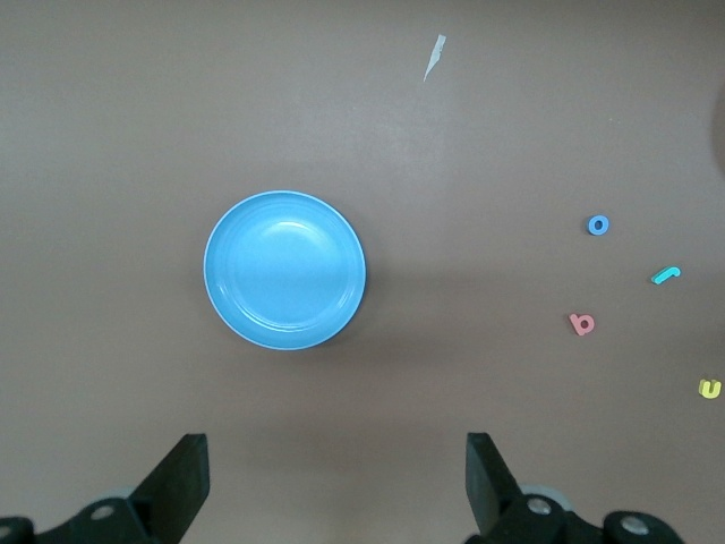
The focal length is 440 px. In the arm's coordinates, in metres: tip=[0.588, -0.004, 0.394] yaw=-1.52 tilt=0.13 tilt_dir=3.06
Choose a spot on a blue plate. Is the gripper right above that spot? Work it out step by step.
Blue plate: pixel (284, 268)
Where the gripper would land: (362, 262)
Offset right in the picture ≈ -0.099 m
Offset up in the picture ≈ -0.009 m
Picture right, in the arm's axes = (cos(yaw), sin(yaw)) = (cos(-1.52), sin(-1.52)) = (0.051, -0.999)
Picture up, in the arm's axes = (-sin(yaw), cos(yaw)) = (0.999, 0.051)
Move = offset right × picture right + offset up × picture up = -0.099 × (0.051, -0.999) + (-0.009) × (0.999, 0.051) = (-0.014, 0.098) m
Goal = tip + move = (0.588, -0.004) + (-0.014, 0.098) = (0.574, 0.094) m
Length of the move = √((-0.014)² + 0.098²) = 0.099 m
Lined up (within 0.02 m)? 0.099 ≥ 0.02, so no
